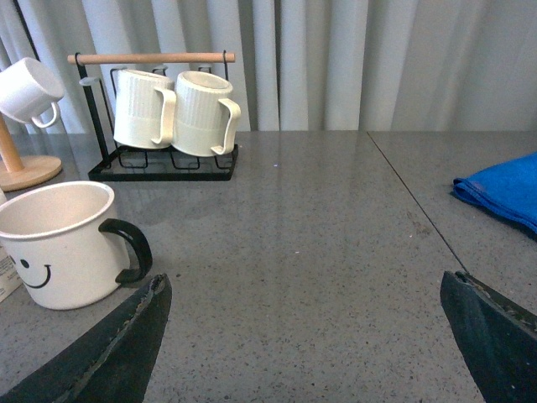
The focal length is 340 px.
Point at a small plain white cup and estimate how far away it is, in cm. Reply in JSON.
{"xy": [207, 117], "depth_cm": 44.4}
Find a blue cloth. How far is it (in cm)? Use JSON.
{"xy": [504, 188], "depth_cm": 43.1}
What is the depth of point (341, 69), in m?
0.675
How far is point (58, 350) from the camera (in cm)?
26.0
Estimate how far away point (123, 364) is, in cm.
7.4
